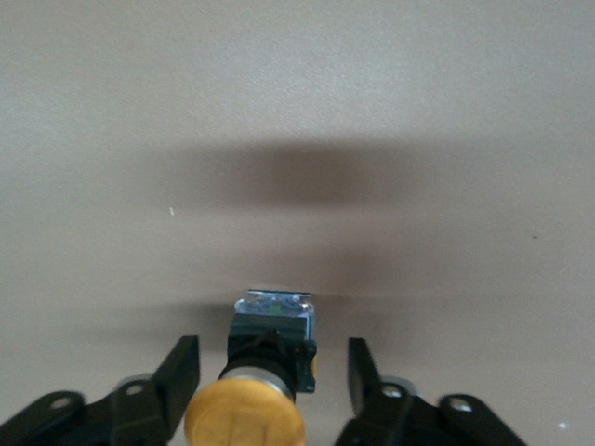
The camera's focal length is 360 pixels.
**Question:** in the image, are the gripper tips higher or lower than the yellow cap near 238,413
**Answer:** higher

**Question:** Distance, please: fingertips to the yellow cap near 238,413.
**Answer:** about 2.3 in

